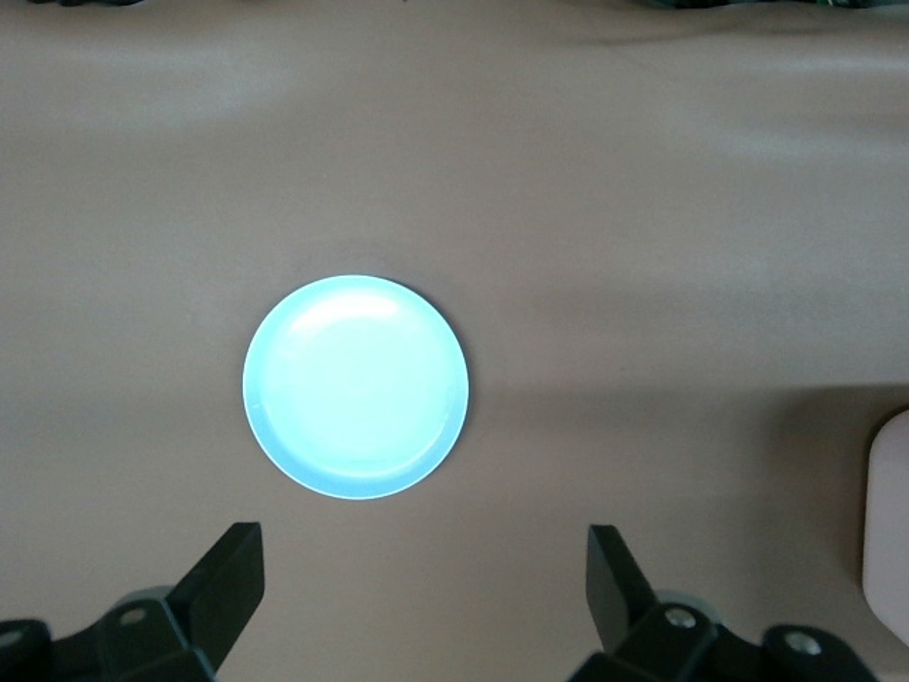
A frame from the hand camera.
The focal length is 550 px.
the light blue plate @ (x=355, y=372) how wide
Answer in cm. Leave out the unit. 18.4
